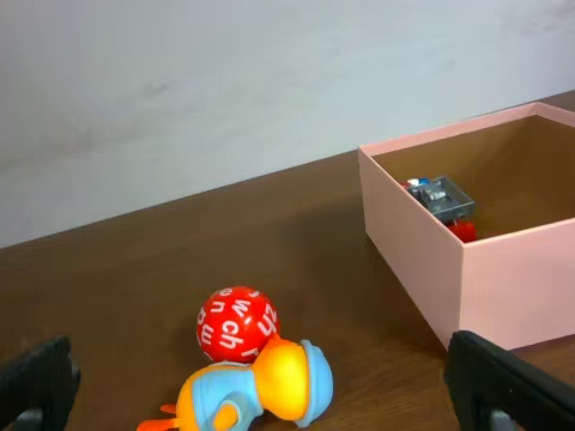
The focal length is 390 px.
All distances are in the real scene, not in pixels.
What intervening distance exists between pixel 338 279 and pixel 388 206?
0.091m

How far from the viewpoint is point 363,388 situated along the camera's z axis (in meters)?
0.277

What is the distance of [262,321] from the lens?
11.51 inches

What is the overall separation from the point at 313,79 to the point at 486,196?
306mm

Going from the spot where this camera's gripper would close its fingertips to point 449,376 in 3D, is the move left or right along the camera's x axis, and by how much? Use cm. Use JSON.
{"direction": "right", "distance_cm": 4.6}

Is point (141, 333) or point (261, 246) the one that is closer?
point (141, 333)

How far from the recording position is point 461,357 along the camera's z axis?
0.300ft

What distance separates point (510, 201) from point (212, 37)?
1.412 ft

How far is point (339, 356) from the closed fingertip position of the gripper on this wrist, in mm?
229

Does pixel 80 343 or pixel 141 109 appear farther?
pixel 141 109

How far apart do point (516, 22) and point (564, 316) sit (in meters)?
0.556

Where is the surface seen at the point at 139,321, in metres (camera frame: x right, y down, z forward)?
(-0.150, 0.107, 0.384)

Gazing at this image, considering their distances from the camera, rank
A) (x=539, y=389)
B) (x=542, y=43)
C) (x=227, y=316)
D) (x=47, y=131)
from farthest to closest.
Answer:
(x=542, y=43)
(x=47, y=131)
(x=227, y=316)
(x=539, y=389)

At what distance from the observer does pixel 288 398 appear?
244 millimetres

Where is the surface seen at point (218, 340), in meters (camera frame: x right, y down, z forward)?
(-0.051, 0.092, 0.284)

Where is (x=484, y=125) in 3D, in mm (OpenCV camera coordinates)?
(194, -89, 393)

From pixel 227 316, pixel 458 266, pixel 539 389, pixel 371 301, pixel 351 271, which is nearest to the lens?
pixel 539 389

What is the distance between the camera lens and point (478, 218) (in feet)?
1.370

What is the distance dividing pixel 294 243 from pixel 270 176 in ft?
0.679

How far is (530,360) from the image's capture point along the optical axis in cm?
27.1

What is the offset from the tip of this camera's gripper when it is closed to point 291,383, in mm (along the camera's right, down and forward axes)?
(9, 72, 150)

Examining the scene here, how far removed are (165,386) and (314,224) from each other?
9.86 inches

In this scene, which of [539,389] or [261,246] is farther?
[261,246]

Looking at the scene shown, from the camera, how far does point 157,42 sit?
524 millimetres

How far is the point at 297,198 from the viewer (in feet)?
1.802

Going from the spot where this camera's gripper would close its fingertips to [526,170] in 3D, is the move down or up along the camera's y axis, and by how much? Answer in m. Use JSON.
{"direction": "up", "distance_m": 0.081}

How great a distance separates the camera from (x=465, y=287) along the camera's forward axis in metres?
0.239
